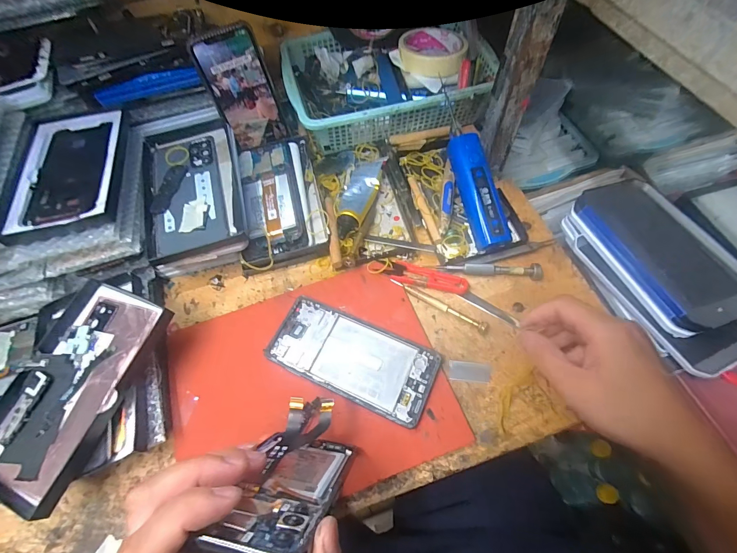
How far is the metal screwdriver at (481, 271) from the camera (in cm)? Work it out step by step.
Edge pixels: (435, 268), (542, 269)
True size across the line of sight: about 11.6 cm
Apparent size = sqrt((542 - 435)^2 + (269 - 268)^2) = 107 px
Focal length: about 350 px
Distance = focal length * true size / apparent size = 350 * 11.6 / 107 = 37.9 cm
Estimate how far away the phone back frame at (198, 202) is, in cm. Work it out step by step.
Edge pixels: (192, 136), (192, 251)
True size across the line of sight: about 12.8 cm
Apparent size = 251 - 136 = 115 px
Distance = focal length * true size / apparent size = 350 * 12.8 / 115 = 39.0 cm
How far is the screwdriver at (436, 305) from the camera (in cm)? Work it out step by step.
Edge pixels: (391, 280), (487, 331)
True size across the line of sight: about 11.5 cm
Apparent size = sqrt((487 - 391)^2 + (331 - 280)^2) = 109 px
Distance = focal length * true size / apparent size = 350 * 11.5 / 109 = 36.9 cm
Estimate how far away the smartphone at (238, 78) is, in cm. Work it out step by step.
Edge pixels: (215, 30), (268, 142)
True size across the line of sight: about 15.4 cm
Apparent size = sqrt((268 - 215)^2 + (142 - 30)^2) = 124 px
Distance = focal length * true size / apparent size = 350 * 15.4 / 124 = 43.5 cm
